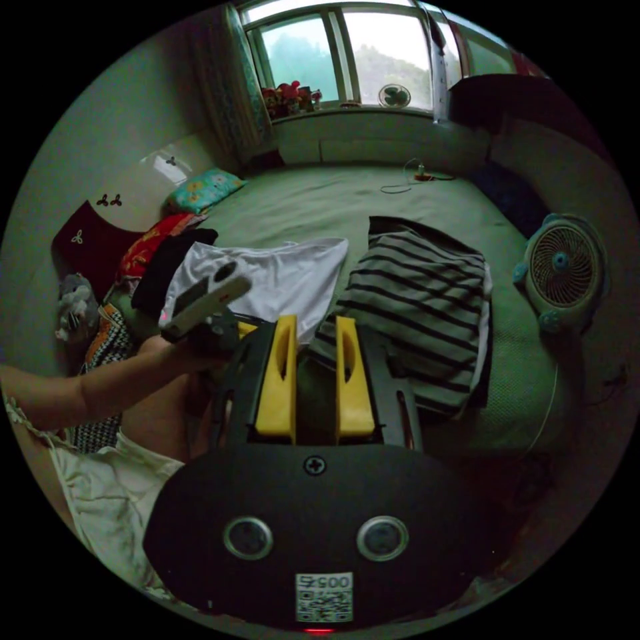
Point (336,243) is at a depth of 59.1 cm.
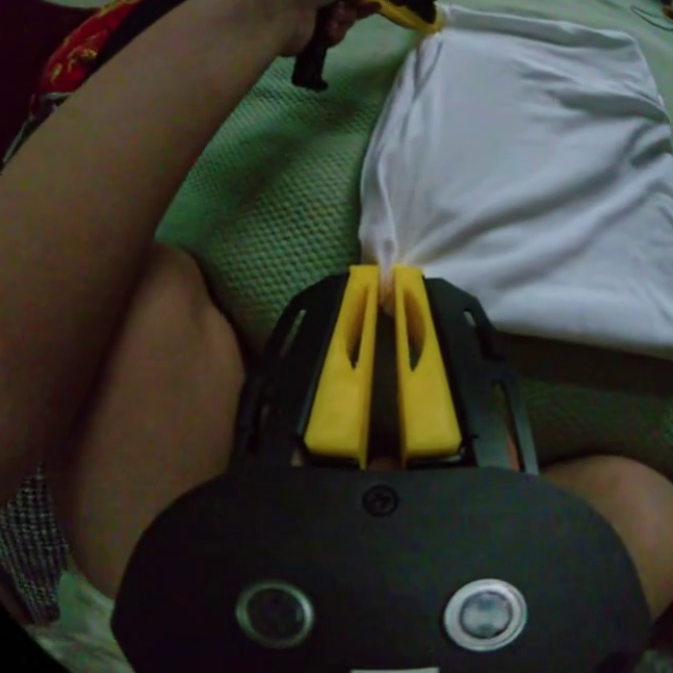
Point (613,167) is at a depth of 14.8 cm.
